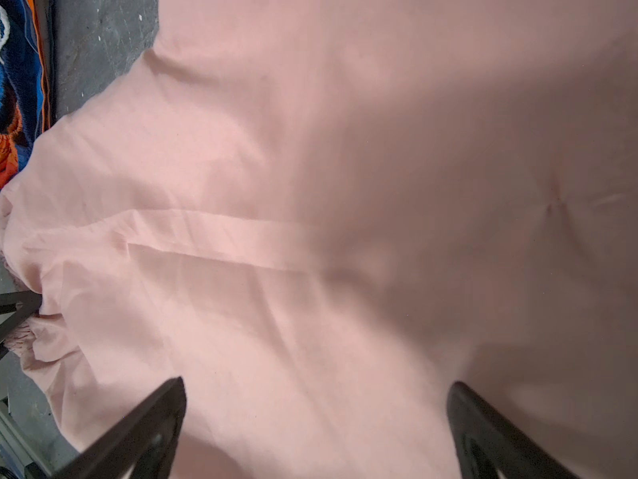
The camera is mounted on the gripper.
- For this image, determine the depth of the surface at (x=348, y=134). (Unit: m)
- Depth: 0.123 meters.
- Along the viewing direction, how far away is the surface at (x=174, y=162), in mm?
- About 153 millimeters.
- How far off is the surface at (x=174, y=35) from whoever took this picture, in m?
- About 0.152 meters from the camera.
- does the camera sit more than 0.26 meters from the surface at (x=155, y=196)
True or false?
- False
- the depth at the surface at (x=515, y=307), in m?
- Roughly 0.104 meters.
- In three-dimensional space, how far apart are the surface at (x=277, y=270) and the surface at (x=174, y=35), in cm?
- Around 13.8 centimeters.
